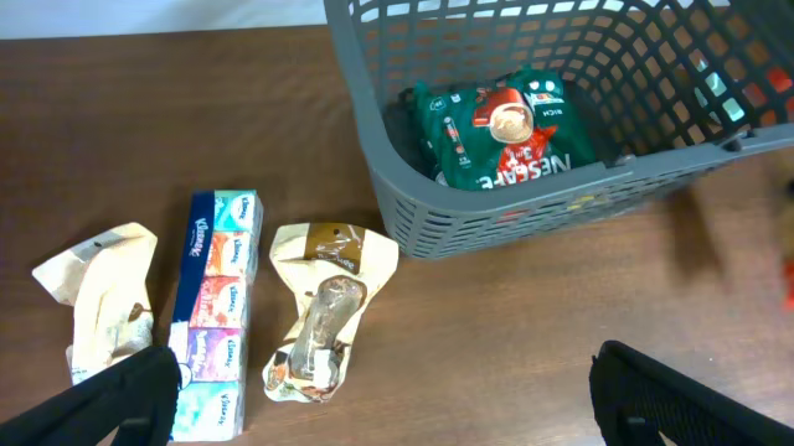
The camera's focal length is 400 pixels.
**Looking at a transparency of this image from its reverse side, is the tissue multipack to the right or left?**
right

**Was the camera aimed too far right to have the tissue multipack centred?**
yes

